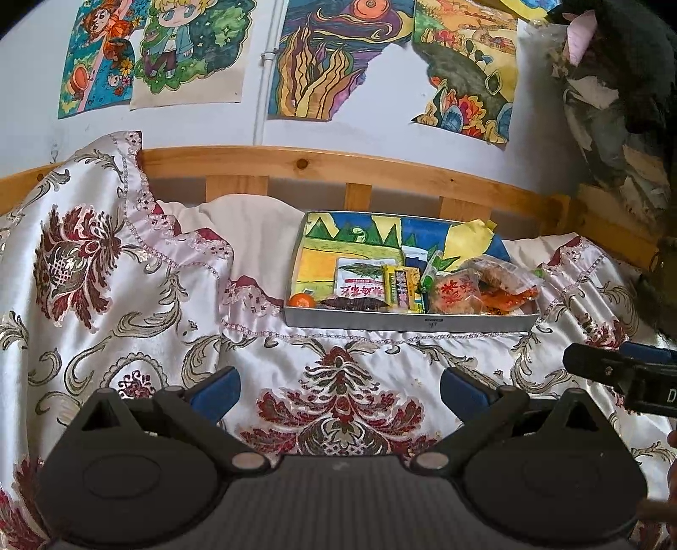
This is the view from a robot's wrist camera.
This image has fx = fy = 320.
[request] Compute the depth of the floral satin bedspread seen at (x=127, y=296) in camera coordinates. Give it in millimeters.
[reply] Approximately 304 mm.
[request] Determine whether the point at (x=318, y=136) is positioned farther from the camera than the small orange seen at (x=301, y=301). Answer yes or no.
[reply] Yes.
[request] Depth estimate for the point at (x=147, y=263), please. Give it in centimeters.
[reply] Approximately 35.5 cm.
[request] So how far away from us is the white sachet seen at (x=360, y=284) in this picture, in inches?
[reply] Approximately 17.1 in.
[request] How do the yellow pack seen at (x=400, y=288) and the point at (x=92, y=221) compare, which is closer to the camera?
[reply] The point at (x=92, y=221).
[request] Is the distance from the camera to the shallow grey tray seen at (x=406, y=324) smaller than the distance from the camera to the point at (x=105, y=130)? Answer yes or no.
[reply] Yes.
